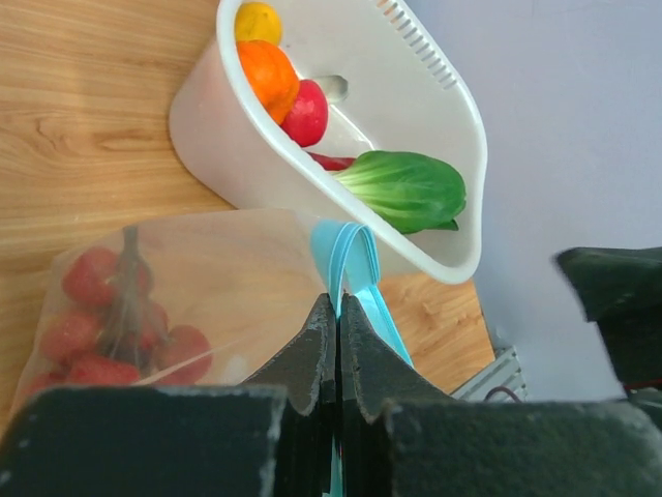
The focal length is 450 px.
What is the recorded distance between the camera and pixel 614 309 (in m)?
0.23

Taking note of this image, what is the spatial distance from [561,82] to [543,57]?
0.05 metres

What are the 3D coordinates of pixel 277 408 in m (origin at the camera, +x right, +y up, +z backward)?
(-0.004, -0.012, -0.034)

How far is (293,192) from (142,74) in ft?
0.64

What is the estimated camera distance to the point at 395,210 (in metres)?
0.46

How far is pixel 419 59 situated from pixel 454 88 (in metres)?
0.06

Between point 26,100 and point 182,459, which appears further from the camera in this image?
point 26,100

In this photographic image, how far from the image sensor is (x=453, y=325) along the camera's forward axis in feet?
2.22

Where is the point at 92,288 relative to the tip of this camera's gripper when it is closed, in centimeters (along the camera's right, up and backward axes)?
(-16.7, -0.9, -16.1)

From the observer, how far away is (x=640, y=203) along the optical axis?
2.072 feet

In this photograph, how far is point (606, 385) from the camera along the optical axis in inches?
27.58

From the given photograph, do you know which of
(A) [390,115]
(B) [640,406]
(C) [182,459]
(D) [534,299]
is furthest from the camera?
(D) [534,299]

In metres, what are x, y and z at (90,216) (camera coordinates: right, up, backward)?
(-0.190, 0.025, -0.358)

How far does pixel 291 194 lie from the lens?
366mm

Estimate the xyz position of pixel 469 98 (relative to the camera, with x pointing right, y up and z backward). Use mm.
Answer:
(172, 186, -552)

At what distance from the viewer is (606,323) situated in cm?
24.2

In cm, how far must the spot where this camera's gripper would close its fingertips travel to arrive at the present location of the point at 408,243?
25.3

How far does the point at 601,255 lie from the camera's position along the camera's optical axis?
207 millimetres

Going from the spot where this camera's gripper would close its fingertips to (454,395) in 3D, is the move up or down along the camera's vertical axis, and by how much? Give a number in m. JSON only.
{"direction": "down", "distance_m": 0.193}

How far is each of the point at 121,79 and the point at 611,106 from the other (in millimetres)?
645

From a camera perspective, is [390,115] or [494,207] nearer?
[390,115]

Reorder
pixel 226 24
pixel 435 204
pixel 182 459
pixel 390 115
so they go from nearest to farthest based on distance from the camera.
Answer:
pixel 182 459
pixel 226 24
pixel 435 204
pixel 390 115

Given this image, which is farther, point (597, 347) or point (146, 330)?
point (597, 347)

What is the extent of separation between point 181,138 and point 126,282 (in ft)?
0.48

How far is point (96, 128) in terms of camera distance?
0.38m

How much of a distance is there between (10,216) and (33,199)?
0.02 meters

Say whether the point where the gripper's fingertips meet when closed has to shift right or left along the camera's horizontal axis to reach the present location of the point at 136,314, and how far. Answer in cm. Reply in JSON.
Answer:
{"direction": "left", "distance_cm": 13.7}
